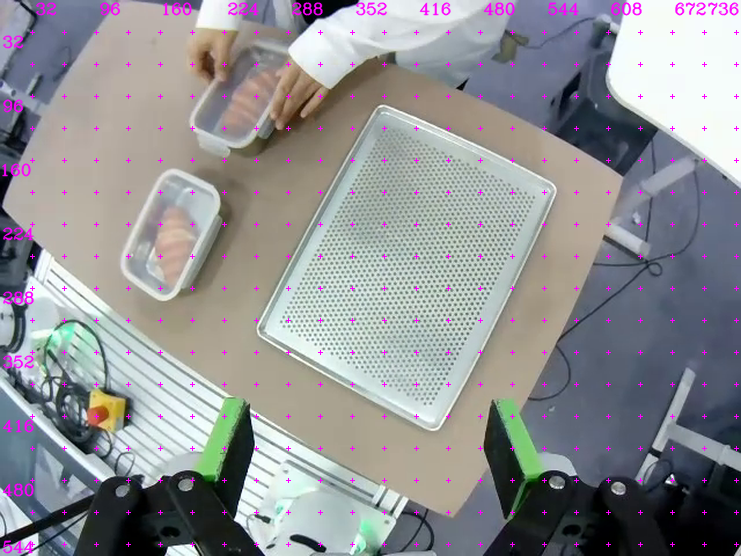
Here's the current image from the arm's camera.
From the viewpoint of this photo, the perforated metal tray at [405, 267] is 61.0 cm away.
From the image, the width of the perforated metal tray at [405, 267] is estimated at 30.9 cm.
